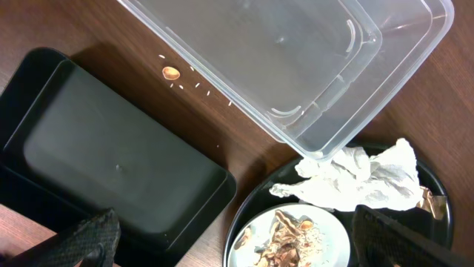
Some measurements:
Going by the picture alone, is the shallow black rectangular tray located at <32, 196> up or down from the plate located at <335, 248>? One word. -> up
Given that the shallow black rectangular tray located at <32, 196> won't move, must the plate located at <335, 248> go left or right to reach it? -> left
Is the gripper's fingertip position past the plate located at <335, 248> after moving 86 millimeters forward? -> no
